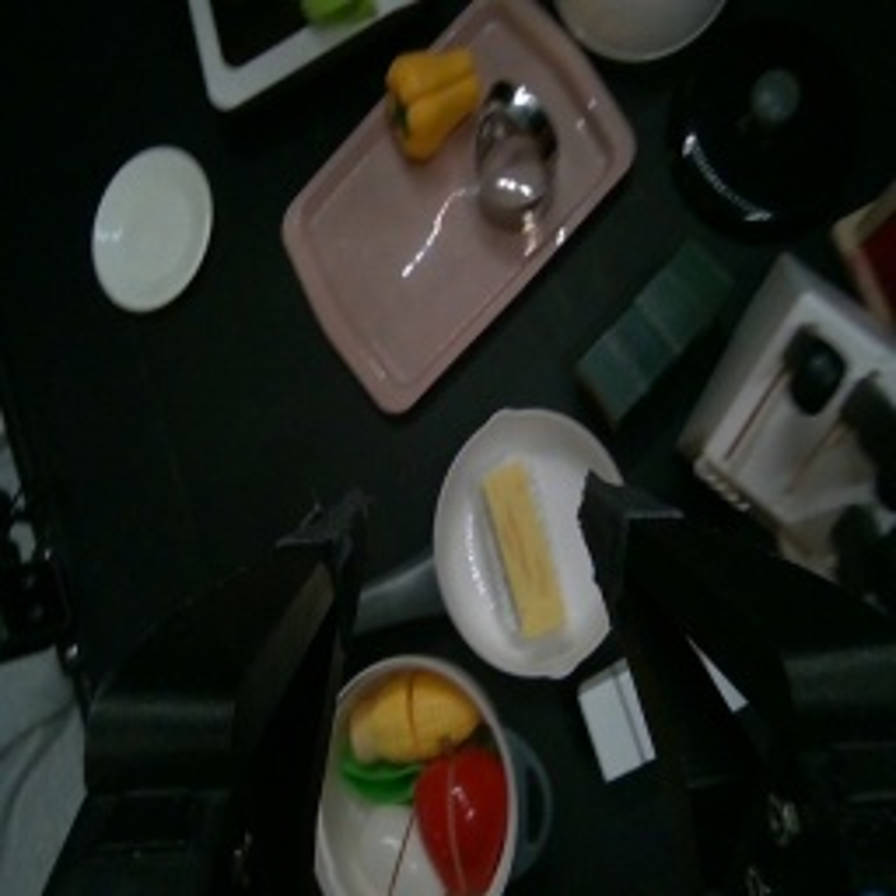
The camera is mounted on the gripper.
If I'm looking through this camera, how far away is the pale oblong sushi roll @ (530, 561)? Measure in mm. 321mm
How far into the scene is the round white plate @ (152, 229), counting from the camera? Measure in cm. 44.2cm
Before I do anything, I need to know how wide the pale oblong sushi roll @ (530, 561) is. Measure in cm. 2.6cm
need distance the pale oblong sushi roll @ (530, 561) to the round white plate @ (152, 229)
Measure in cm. 36.2cm
